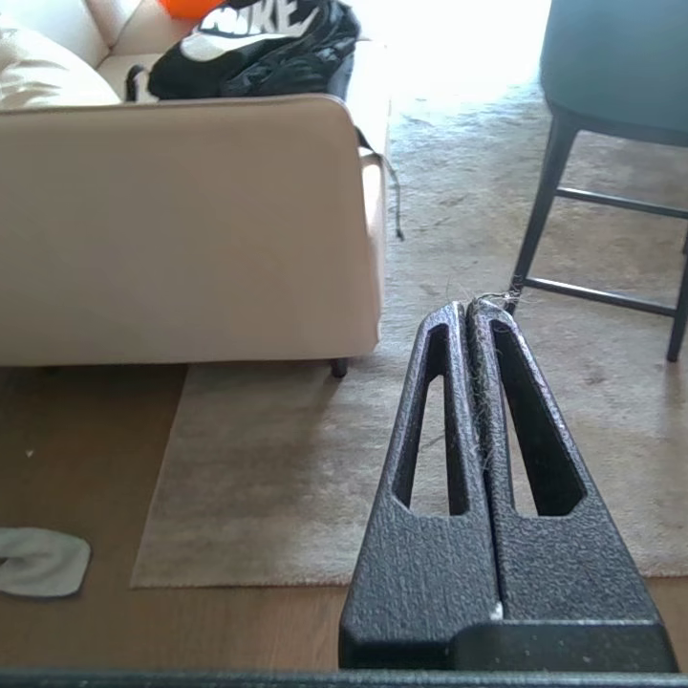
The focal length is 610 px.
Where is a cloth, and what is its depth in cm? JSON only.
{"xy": [33, 559], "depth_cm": 107.3}
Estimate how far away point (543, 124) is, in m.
1.932
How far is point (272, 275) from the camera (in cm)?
102.2
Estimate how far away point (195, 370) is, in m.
1.365
